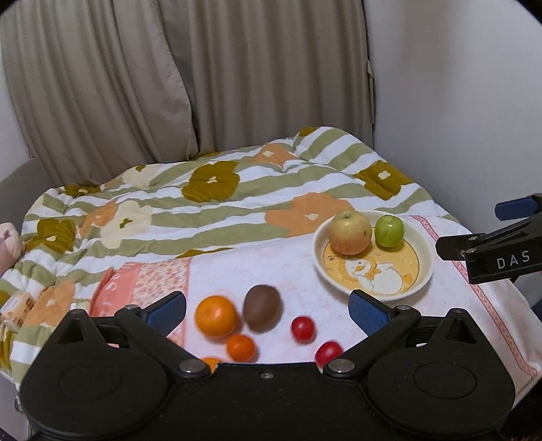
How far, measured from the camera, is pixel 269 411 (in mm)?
46

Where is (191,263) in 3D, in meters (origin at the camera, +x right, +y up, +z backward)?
(-0.135, -0.050, -0.443)

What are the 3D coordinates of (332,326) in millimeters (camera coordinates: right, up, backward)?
(88, -120, -314)

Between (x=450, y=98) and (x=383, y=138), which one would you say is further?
(x=383, y=138)

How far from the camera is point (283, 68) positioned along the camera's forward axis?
1.145m

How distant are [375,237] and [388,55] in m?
1.144

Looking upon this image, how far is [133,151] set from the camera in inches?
48.30

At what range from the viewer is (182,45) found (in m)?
0.953

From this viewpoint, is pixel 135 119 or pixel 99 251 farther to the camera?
pixel 135 119

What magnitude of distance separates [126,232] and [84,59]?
103.1 cm

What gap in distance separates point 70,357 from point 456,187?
46.42 inches

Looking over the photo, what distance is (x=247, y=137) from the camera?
137.8cm

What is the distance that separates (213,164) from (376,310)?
1.075 metres

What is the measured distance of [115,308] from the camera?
1.223ft

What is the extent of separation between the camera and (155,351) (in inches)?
2.63

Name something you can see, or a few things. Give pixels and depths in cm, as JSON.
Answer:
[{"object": "cream plate", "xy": [428, 268], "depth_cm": 32.3}, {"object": "pink cloth", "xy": [237, 268], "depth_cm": 42.0}, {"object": "brown kiwi", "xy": [263, 308], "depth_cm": 31.8}, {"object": "yellow-red apple", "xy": [351, 232], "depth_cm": 36.8}, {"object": "green apple", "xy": [390, 231], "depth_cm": 37.4}, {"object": "striped floral quilt", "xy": [210, 200], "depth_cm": 96.3}]

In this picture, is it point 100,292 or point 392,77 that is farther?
point 392,77

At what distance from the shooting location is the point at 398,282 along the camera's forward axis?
34.1cm
